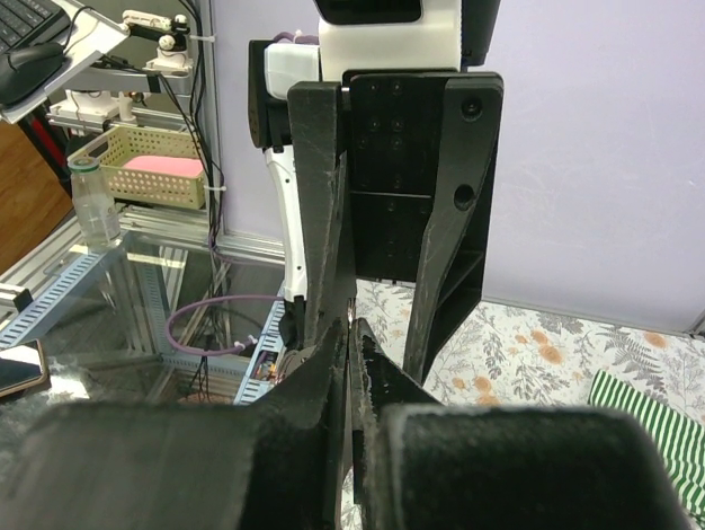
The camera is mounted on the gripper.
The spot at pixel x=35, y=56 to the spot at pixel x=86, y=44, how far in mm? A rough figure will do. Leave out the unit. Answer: 58
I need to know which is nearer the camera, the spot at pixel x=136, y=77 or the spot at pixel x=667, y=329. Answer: spot at pixel x=136, y=77
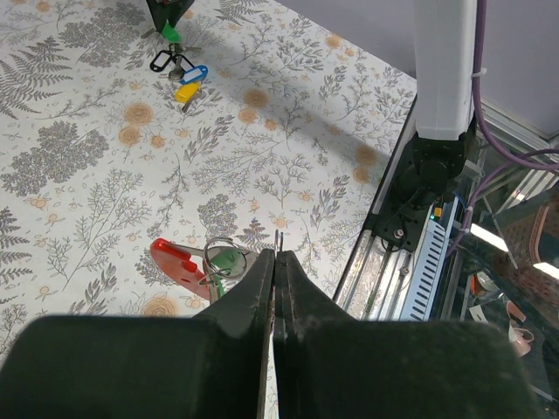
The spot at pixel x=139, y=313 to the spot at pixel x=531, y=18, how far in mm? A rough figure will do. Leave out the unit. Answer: 745
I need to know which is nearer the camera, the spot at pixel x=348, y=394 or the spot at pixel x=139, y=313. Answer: spot at pixel x=348, y=394
